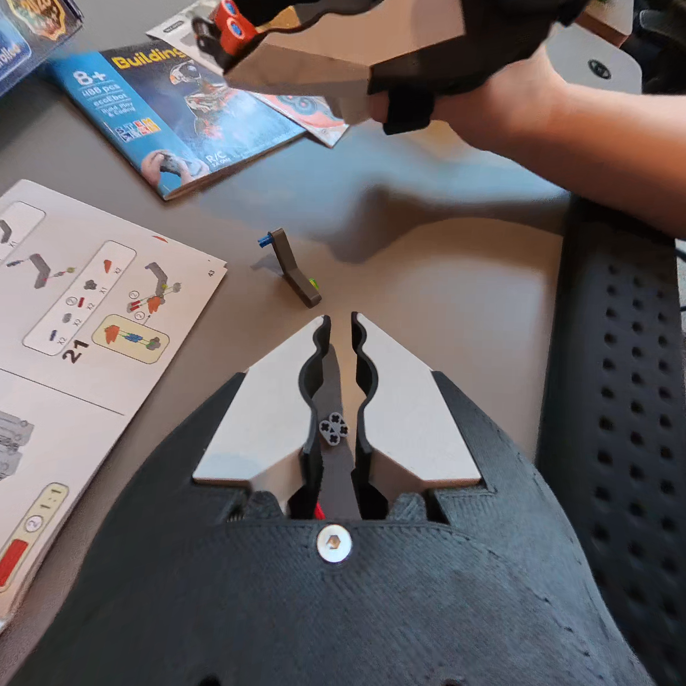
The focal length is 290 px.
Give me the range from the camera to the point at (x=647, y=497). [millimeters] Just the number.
176
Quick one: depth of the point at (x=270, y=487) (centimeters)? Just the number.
6.6
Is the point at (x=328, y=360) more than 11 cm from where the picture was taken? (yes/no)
Yes.
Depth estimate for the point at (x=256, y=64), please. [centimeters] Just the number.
12.2
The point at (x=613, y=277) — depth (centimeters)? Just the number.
22.8
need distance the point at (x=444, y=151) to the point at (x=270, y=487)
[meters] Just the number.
0.304
